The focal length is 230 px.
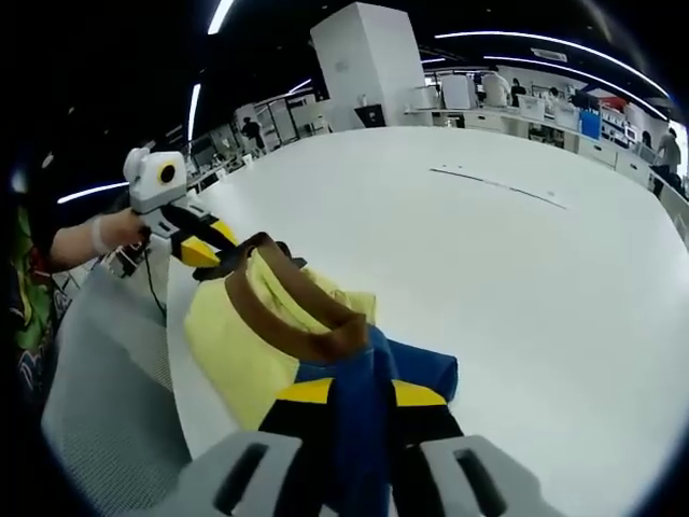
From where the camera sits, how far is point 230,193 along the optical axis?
30.56 inches

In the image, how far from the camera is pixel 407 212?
12.33 inches

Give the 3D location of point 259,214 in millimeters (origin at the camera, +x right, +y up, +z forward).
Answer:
(-215, 132, 462)

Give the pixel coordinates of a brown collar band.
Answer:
(282,312)

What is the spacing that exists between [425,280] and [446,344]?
7.1 cm

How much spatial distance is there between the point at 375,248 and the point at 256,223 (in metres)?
0.288

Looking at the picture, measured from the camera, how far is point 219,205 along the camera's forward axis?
0.687m

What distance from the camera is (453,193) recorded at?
330mm

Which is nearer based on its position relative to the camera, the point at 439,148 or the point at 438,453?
the point at 438,453

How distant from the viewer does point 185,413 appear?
147 mm

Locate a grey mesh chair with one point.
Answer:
(108, 399)

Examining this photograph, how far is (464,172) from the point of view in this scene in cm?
38.9

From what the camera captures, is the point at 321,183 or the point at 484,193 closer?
the point at 484,193

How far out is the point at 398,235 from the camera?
0.276m

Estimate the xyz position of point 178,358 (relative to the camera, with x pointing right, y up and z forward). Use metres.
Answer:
(-0.223, -0.105, 0.204)

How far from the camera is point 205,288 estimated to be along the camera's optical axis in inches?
6.03

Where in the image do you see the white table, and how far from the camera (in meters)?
(538,302), 0.156 meters

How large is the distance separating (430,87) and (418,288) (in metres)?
2.635

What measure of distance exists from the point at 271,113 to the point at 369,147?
5.960 metres

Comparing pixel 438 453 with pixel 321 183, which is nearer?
pixel 438 453
